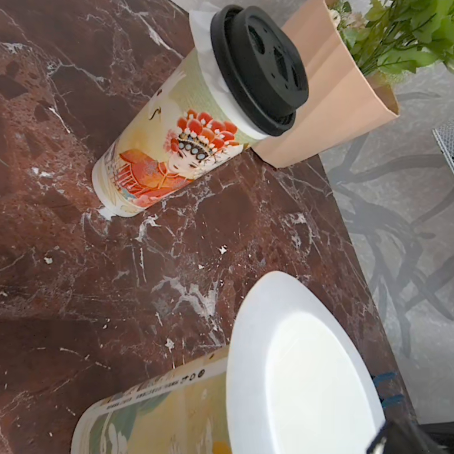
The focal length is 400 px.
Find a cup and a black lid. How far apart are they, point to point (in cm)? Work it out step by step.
Cup: at (227, 100), depth ≈ 25.8 cm
Black lid: at (254, 49), depth ≈ 24.6 cm
Gap across the image ≈ 3.0 cm
Depth gap = 25.8 - 24.6 = 1.2 cm
Distance = sqrt(gap across the image^2 + depth gap^2) = sqrt(3.0^2 + 1.2^2) = 3.2 cm
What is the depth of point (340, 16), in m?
0.545
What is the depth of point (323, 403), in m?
0.169
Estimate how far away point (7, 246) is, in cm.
28.3
